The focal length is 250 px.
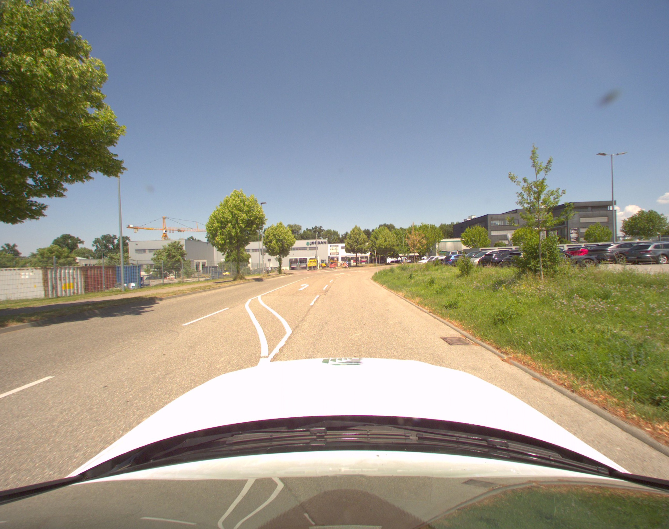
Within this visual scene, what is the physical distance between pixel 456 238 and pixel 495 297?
77.9 meters

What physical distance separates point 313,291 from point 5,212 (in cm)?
1102

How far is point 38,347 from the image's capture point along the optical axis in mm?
4851

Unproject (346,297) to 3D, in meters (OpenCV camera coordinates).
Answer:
(0.33, 1.54, 11.43)

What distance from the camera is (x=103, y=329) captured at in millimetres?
6121

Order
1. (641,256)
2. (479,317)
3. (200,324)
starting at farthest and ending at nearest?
(641,256) > (200,324) > (479,317)

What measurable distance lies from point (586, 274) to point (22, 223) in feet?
56.7

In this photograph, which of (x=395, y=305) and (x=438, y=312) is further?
(x=395, y=305)

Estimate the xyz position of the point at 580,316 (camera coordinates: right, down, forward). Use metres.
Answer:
(4.96, 1.08, 5.15)

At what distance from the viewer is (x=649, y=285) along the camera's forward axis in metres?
6.34

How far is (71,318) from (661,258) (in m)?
30.9

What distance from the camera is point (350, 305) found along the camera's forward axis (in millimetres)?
9011

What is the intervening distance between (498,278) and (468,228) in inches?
2354

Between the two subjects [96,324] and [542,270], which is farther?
[542,270]

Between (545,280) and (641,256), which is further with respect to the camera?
(641,256)

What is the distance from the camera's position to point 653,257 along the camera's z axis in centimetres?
1678

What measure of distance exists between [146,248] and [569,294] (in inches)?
3910

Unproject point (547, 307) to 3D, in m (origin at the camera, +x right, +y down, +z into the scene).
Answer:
(5.23, 1.10, 6.29)

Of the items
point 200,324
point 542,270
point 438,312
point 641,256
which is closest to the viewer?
point 200,324

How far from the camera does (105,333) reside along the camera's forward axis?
5795 mm

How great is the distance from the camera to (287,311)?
8101 millimetres

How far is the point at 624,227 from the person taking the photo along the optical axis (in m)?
66.0

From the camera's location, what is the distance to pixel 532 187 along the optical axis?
8319mm
